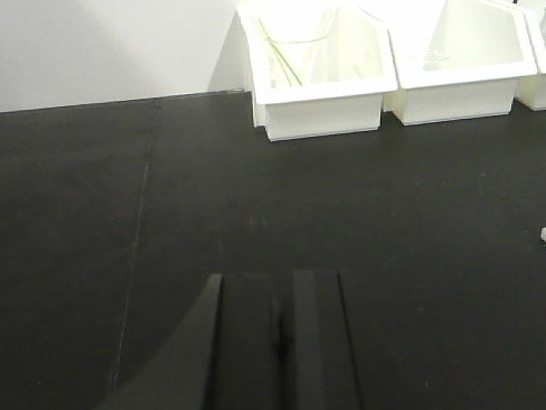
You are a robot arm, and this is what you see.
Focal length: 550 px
Please compare the spot at (375,199) and the bins at (435,43) and say which is nearer to the camera.
the spot at (375,199)
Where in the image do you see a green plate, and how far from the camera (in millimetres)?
I can't tell, because I don't see any green plate.
What is the depth value of the spot at (234,219), in millimetres?
493 mm or so.
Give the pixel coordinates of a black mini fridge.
I don't see any black mini fridge in this image.
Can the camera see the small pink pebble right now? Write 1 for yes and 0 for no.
0
